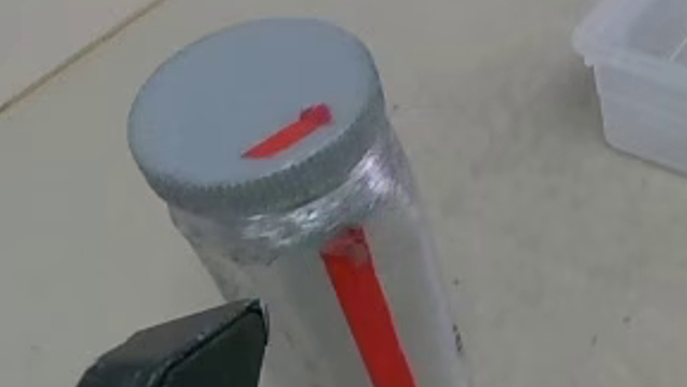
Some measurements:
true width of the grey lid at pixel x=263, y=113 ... 4.9 centimetres
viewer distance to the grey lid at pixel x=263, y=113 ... 17.9 centimetres
